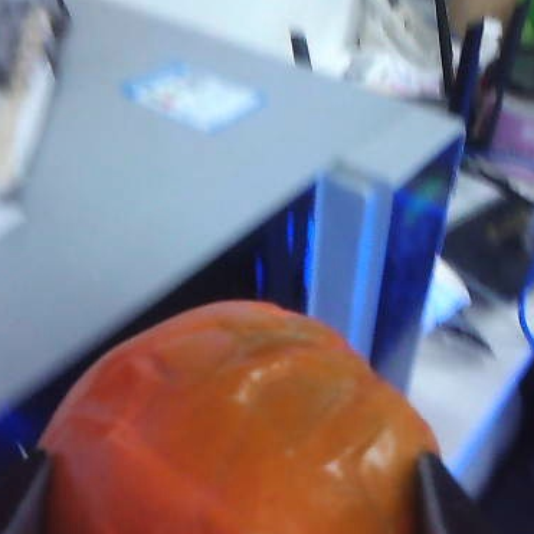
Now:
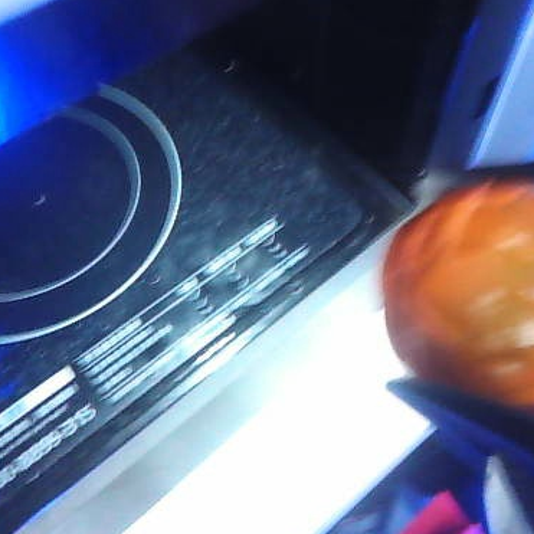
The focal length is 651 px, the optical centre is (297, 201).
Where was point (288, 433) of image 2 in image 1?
out of view
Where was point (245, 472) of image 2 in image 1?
out of view
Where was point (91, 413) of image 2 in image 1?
out of view
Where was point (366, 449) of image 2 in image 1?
out of view
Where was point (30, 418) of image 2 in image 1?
out of view
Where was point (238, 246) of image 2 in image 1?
out of view
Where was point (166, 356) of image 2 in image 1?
out of view
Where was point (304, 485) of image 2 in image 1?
out of view
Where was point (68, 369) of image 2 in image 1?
out of view
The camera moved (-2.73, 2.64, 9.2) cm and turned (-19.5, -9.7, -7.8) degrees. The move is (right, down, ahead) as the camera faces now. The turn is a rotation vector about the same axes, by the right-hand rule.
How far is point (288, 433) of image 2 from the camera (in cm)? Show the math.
In image 1: out of view, so can't triangulate
Estimated depth ~ 32.7 cm
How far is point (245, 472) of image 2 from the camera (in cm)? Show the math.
In image 1: out of view, so can't triangulate
Estimated depth ~ 31.6 cm
